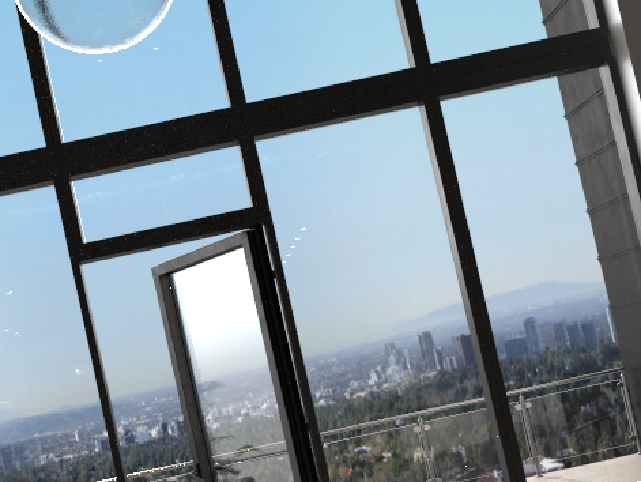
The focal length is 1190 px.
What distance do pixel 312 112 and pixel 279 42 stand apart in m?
0.39

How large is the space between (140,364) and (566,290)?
58.0 feet

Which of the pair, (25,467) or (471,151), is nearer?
(25,467)

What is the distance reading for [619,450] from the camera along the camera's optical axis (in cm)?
552

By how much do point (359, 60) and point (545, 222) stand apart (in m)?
1.13

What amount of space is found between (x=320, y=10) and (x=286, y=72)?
333 millimetres

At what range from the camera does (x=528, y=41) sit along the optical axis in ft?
18.8

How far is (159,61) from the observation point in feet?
18.2

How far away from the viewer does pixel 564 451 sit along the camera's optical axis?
5.49 meters

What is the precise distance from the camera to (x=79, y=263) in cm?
531

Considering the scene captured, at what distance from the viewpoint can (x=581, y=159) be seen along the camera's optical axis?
18.6 ft

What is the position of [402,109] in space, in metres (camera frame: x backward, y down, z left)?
(-5.64, -0.60, -0.37)

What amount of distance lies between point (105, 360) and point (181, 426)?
6.42 feet

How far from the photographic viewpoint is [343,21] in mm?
5648

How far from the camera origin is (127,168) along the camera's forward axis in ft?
17.9

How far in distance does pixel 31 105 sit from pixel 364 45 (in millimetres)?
1559

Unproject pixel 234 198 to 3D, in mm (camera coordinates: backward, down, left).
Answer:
(-5498, -194, 398)

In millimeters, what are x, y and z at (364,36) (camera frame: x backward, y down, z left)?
(-5649, -940, -193)

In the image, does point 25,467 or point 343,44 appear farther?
point 343,44

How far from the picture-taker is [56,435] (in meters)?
5.29
